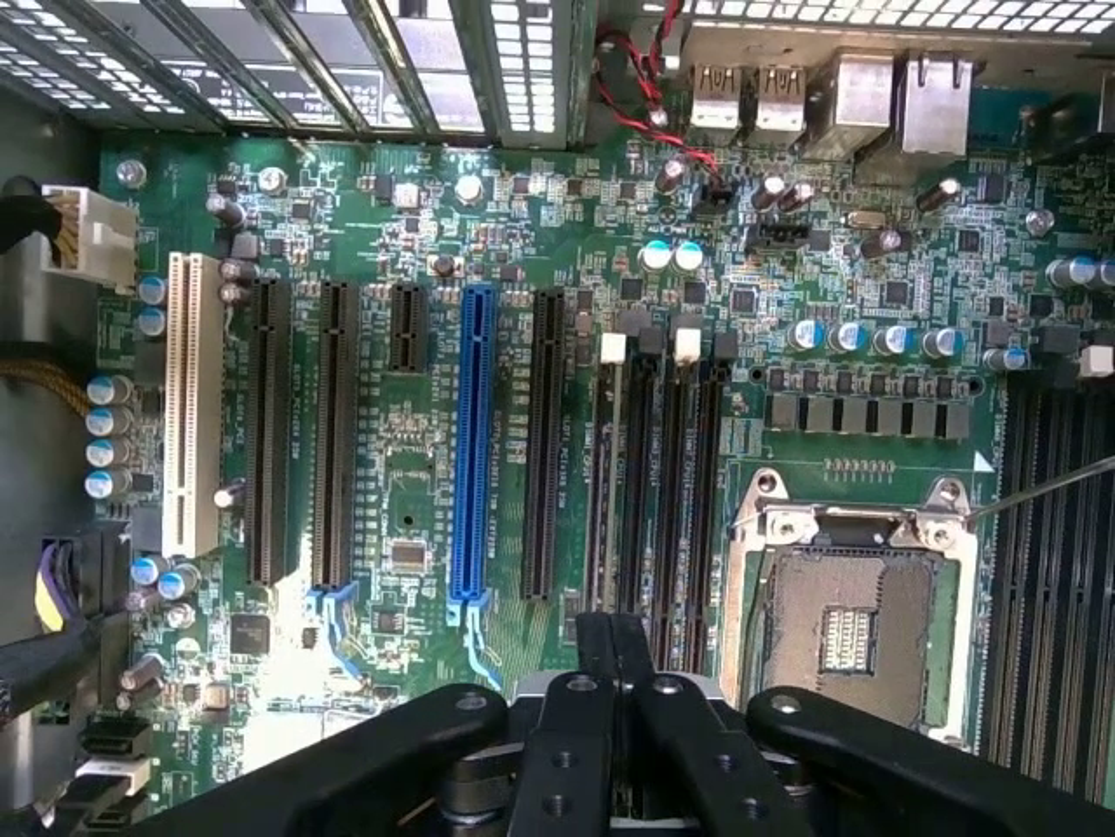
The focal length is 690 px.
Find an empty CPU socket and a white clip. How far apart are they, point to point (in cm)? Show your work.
Empty CPU socket: at (847, 611), depth ≈ 20.6 cm
White clip: at (608, 346), depth ≈ 18.8 cm
Difference across the image ≈ 10.7 cm
Depth difference = 20.6 - 18.8 = 1.8 cm
Straight-line distance = √(difference across the image² + depth difference²) = √(10.7² + 1.8²) = 10.9 cm
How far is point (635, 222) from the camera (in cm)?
20.3
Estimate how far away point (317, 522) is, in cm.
19.9
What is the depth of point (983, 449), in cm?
20.6
